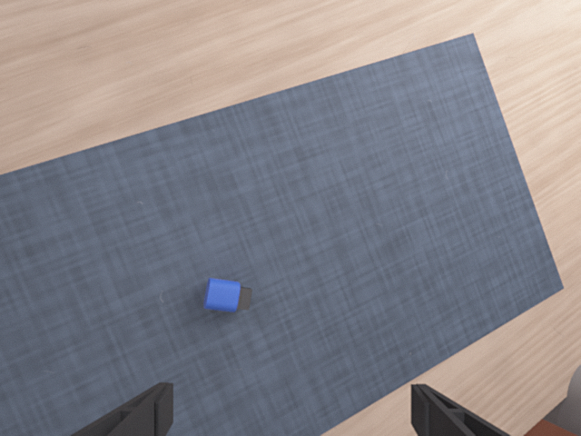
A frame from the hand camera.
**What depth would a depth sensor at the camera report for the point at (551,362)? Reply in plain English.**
Depth: 16.5 inches.

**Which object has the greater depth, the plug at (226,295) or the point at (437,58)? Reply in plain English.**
The farther one is the point at (437,58).

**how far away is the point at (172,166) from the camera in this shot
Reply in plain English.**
Depth: 12.5 inches.

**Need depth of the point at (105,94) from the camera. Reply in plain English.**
Its depth is about 12.1 inches.

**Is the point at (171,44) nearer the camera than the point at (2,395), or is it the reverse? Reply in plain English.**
That would be the point at (2,395).

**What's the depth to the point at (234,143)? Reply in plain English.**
The camera is 13.1 inches from the point at (234,143).

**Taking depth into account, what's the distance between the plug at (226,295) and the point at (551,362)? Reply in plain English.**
Approximately 14.0 inches.

